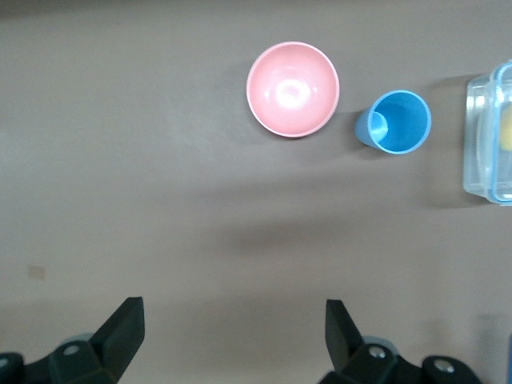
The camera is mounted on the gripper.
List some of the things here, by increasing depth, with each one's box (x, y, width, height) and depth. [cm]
1. clear plastic container: [463, 61, 49, 145], 44.5 cm
2. blue plastic cup: [355, 90, 76, 64], 46.8 cm
3. pink bowl: [246, 42, 93, 96], 49.0 cm

